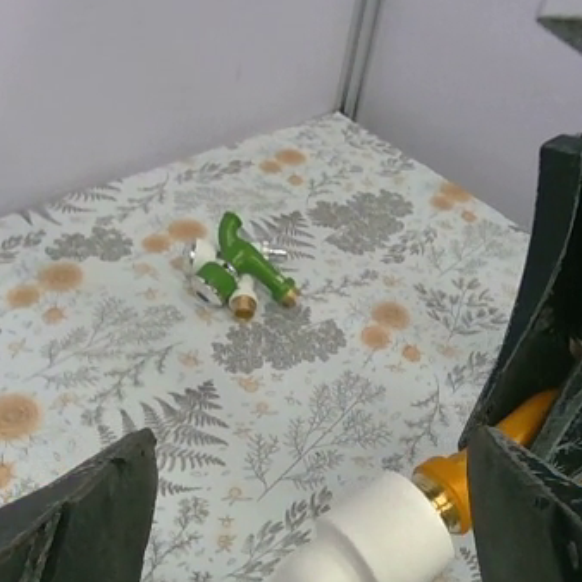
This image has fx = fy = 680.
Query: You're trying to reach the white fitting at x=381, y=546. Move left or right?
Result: right
